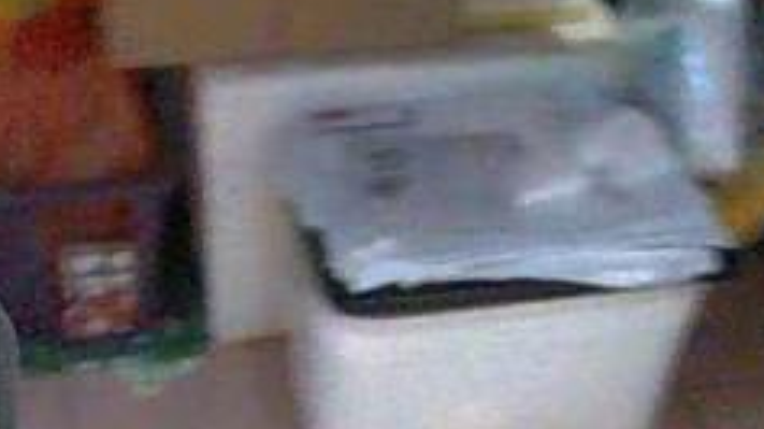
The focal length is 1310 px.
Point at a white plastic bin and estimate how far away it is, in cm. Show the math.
Position in the image: (556, 382)
Edge pixels: (296, 373), (663, 397)
Apparent size = sqrt((663 - 296)^2 + (397 - 373)^2) = 368 px
Physical size ≈ 30.5 cm
Distance from the camera = focal length * physical size / apparent size = 1310 * 30.5 / 368 = 108.6 cm
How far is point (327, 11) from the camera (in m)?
1.059
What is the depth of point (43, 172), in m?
1.099
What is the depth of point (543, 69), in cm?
110.8
